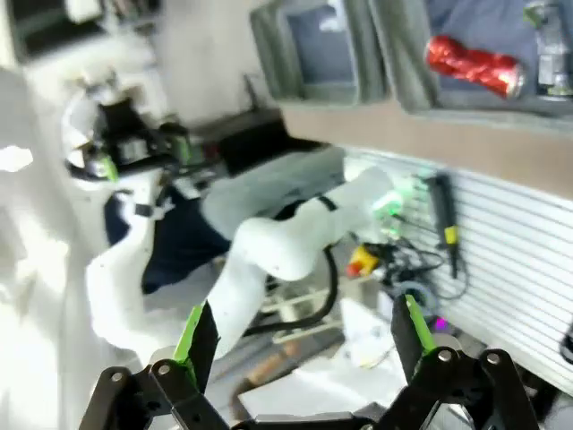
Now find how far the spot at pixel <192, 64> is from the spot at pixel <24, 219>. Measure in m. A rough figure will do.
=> About 2.7 m.
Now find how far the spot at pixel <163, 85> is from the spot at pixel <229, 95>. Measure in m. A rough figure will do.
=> About 2.9 m.
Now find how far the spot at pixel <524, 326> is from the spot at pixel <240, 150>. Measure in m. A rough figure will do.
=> About 1.5 m.
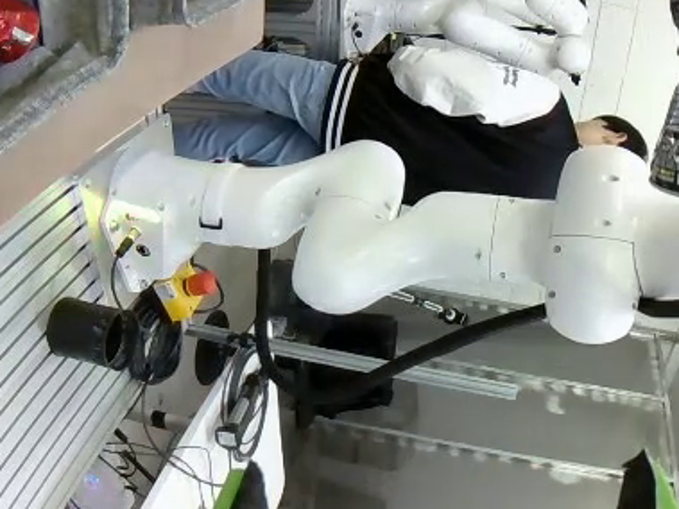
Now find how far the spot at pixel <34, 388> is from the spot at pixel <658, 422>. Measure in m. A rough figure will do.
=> About 3.4 m.
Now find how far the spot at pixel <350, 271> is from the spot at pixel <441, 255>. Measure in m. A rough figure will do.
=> About 0.1 m.
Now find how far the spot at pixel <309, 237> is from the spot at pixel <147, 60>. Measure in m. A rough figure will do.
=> About 0.3 m.
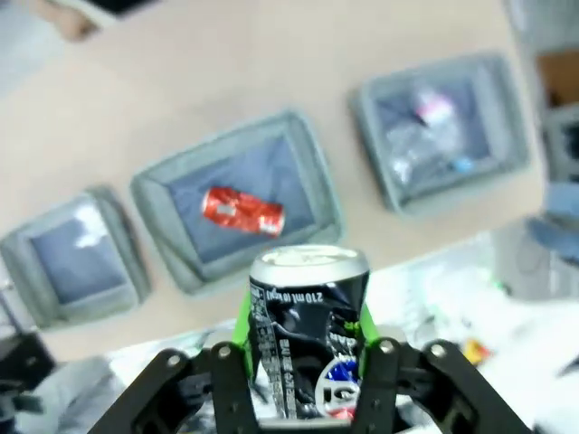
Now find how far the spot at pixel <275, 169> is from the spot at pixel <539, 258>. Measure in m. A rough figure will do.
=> About 1.8 m.
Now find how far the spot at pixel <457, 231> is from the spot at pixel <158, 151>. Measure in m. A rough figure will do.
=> About 0.6 m.
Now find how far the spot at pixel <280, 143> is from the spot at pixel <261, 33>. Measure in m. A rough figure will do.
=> About 0.2 m.
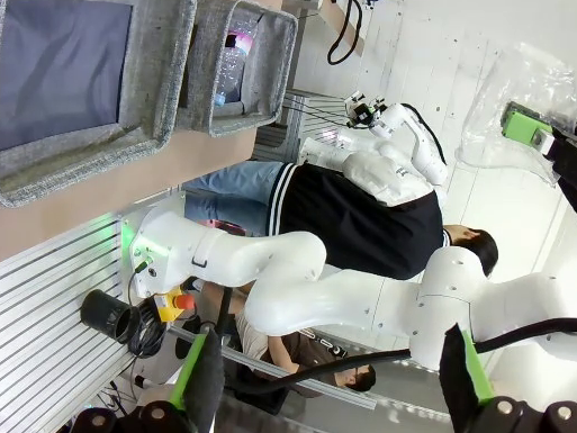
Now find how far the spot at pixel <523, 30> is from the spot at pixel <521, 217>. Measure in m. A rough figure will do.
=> About 1.7 m.
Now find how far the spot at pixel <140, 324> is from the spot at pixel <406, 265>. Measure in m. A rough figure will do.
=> About 1.0 m.
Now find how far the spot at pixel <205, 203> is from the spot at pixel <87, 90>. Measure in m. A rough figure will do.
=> About 1.3 m.
